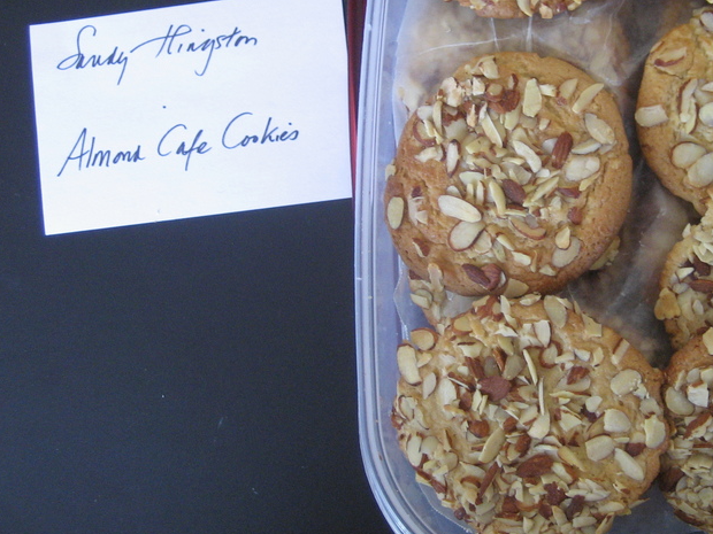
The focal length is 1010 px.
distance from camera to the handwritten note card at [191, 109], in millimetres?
~400 millimetres.
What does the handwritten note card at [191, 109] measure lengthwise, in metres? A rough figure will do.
~0.13 metres.
